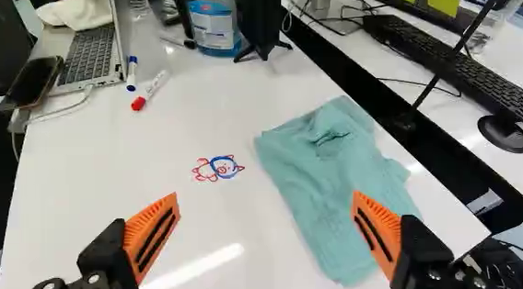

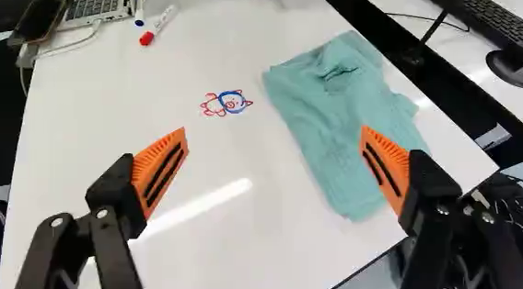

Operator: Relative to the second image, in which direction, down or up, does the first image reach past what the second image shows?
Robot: up
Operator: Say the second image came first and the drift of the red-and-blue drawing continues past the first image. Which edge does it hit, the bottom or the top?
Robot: the bottom
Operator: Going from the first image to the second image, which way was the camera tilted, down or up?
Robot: down
